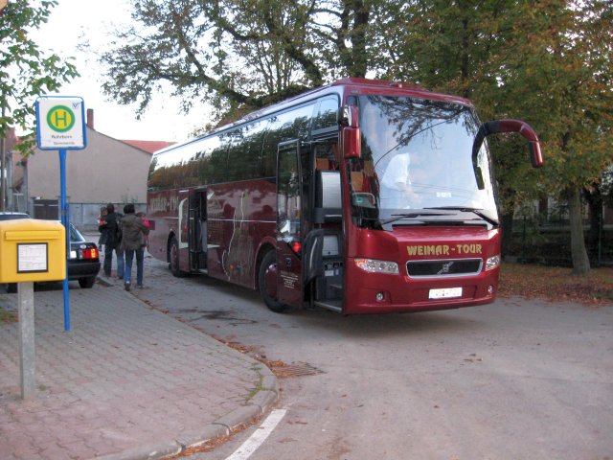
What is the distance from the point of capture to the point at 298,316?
10.1 m

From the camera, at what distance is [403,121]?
8.27m

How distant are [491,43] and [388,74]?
254 cm

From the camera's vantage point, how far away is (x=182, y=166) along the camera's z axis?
49.8 feet

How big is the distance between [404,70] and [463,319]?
711cm

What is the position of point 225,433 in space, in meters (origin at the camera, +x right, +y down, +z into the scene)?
(-0.63, 1.59, 4.80)

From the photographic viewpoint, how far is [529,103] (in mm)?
12016

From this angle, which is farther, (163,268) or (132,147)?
(132,147)

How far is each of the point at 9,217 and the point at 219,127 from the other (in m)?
4.64

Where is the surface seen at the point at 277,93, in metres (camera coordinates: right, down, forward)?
(-0.94, -4.40, 19.81)

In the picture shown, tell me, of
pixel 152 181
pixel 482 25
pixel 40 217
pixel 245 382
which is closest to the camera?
pixel 245 382

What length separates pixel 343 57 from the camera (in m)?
16.4

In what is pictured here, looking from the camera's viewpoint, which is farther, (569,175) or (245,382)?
(569,175)

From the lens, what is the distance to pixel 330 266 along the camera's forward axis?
843cm

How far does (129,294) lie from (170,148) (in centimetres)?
591

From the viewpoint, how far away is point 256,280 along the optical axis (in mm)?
10711

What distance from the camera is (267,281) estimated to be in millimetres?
10180

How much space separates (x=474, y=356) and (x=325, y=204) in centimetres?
274

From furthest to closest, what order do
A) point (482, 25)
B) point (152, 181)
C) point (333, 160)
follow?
1. point (152, 181)
2. point (482, 25)
3. point (333, 160)

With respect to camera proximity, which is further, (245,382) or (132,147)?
(132,147)

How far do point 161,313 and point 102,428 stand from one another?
519 centimetres

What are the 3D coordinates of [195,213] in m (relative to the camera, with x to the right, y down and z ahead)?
(-2.56, -0.39, 14.24)

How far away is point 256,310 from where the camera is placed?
10.9 m
